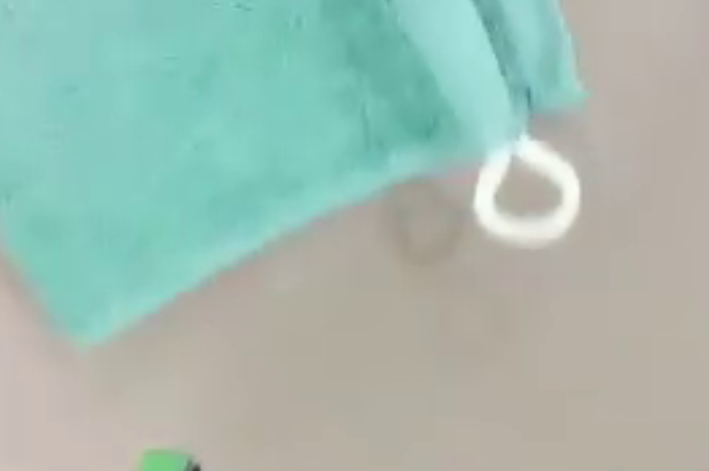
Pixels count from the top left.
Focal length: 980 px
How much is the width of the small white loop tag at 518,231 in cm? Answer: 3.4cm.
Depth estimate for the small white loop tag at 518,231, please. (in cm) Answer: 30.8cm.
